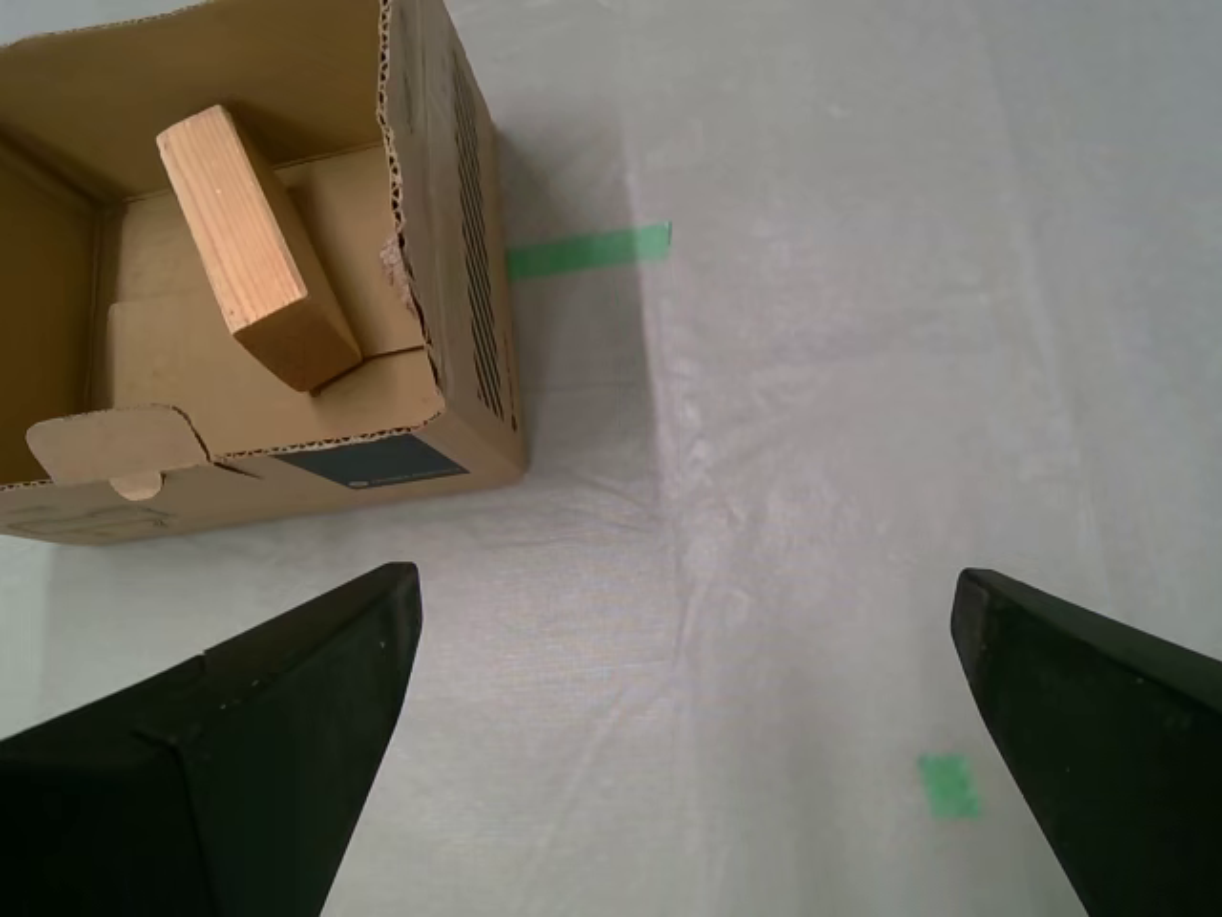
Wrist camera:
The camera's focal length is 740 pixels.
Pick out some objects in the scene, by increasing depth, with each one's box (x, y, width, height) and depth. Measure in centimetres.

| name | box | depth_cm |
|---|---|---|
| brown cardboard box | [0, 0, 525, 544] | 24.7 |
| green tape strip | [918, 755, 62, 65] | 30.1 |
| wooden block | [158, 105, 203, 287] | 31.3 |
| green tape strip | [508, 222, 164, 59] | 37.5 |

